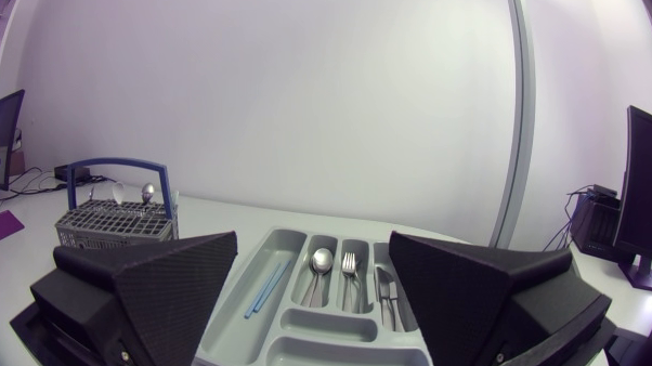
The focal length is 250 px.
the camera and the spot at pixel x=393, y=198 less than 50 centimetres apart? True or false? false
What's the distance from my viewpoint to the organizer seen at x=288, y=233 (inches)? approximately 20.7 inches
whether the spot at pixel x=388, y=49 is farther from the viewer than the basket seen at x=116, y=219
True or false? true
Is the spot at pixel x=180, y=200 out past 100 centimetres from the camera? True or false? false
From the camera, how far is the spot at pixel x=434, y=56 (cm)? approximately 70.8 centimetres
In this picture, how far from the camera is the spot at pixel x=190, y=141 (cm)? approximately 77.6 centimetres
